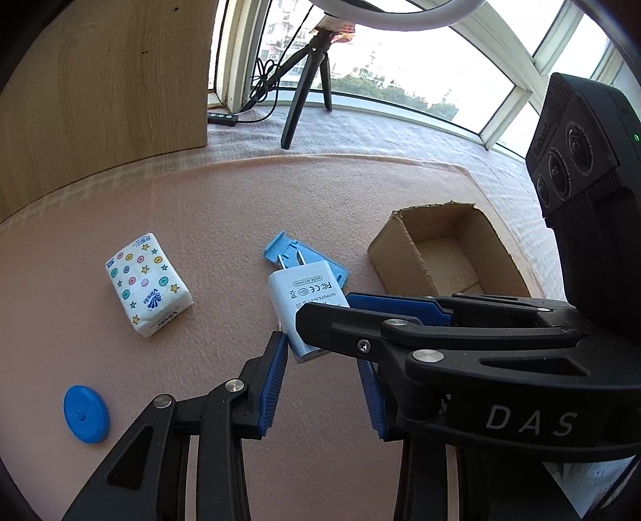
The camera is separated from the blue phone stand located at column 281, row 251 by 22.8 cm.
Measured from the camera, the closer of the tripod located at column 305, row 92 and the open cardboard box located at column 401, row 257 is the open cardboard box.
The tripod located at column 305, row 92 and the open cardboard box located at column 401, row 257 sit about 26.6 cm from each other.
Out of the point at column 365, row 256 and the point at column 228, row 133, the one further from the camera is the point at column 228, row 133.
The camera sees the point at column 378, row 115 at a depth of 48.7 cm.
